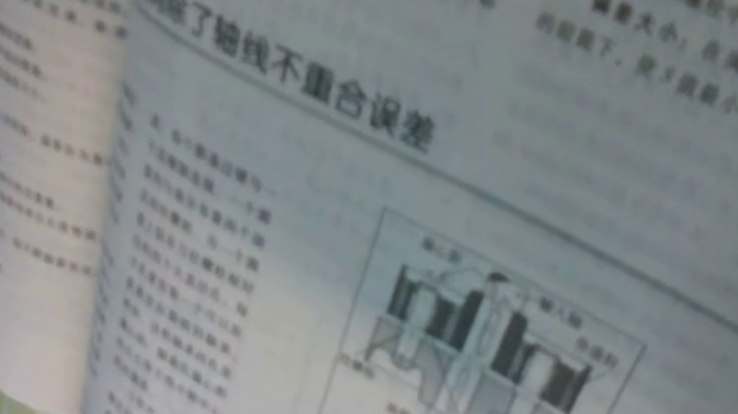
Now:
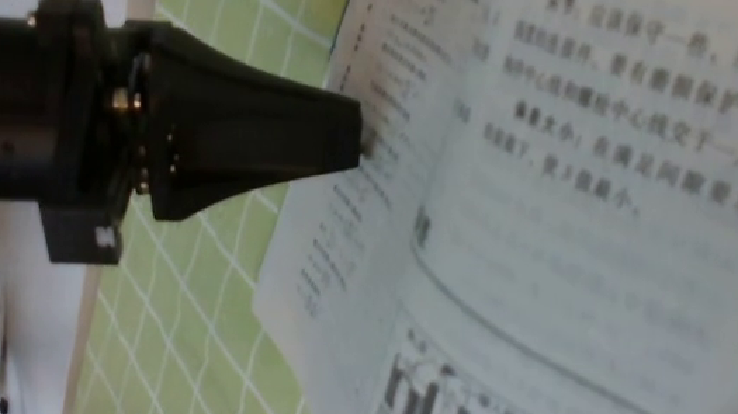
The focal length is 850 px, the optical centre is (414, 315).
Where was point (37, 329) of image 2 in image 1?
out of view
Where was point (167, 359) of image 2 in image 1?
out of view
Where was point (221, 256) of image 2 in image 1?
out of view
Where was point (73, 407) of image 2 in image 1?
out of view
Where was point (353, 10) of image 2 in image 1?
out of view
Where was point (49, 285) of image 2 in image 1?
out of view
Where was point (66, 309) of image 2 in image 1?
out of view
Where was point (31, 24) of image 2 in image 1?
out of view
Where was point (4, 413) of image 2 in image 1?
out of view
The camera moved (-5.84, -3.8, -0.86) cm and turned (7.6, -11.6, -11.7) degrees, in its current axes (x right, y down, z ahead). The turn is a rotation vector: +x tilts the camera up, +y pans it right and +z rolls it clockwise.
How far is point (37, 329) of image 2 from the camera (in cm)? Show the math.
Same point in image 1: out of view, so can't triangulate
Depth by eye: about 71.9 cm
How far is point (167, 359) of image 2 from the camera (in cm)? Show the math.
Same point in image 1: out of view, so can't triangulate
Depth by eye: about 48.4 cm
